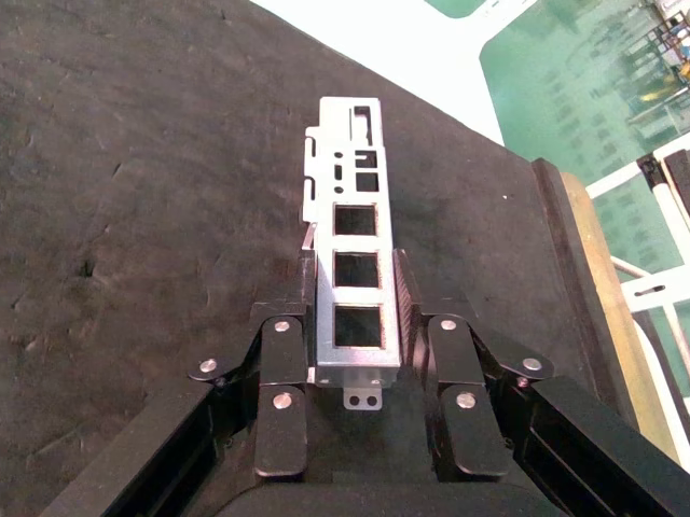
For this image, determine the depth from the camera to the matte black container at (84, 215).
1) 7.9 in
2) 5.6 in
2
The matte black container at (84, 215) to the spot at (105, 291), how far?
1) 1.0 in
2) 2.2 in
1
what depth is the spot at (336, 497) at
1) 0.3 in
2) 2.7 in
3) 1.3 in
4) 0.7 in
2
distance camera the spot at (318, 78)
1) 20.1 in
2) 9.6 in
2
